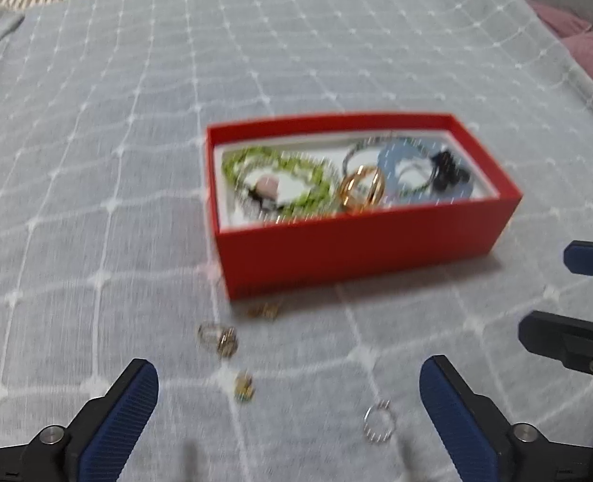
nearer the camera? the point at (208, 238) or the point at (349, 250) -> The point at (349, 250) is nearer.
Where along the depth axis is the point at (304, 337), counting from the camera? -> Estimated at 16.1 cm.
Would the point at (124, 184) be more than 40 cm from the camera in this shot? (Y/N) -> N
